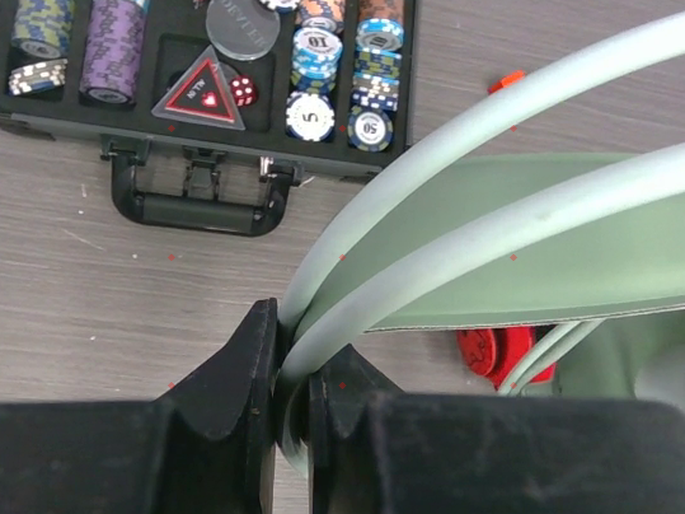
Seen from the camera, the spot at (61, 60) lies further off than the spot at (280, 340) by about 0.27 metres.
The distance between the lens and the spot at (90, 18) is 0.39 metres.
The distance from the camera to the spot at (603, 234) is 0.11 metres.
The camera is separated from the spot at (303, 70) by 0.44 metres.
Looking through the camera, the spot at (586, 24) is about 0.59 metres away.
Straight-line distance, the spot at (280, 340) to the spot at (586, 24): 0.61 metres.
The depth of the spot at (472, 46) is 0.55 metres.
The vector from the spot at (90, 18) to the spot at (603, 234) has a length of 0.41 metres.
